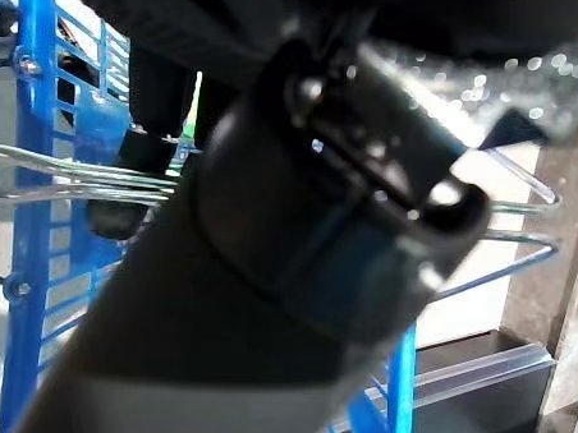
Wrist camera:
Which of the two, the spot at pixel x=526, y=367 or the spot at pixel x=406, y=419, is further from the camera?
The spot at pixel x=526, y=367
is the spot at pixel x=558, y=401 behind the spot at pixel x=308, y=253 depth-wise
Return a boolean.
True
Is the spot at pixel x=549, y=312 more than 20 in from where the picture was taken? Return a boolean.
True
